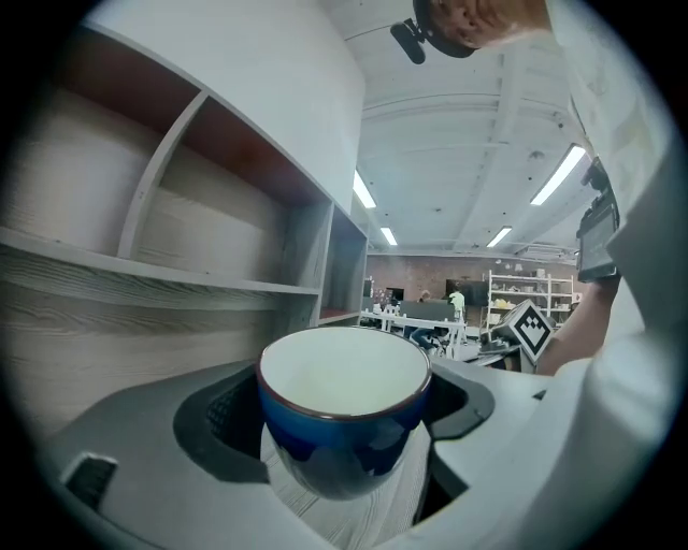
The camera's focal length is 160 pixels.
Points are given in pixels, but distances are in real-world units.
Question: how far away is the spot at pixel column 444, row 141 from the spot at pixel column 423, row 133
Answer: roughly 29.8 centimeters

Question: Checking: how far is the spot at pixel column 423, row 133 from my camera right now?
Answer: I'd estimate 143.7 centimeters.

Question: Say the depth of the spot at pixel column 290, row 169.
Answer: About 25.4 centimeters from the camera.

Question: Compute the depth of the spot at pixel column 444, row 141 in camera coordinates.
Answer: About 145.0 centimeters.

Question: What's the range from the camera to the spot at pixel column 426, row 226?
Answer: Depth: 370.4 centimeters.

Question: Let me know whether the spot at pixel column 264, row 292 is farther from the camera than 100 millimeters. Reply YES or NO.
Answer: YES

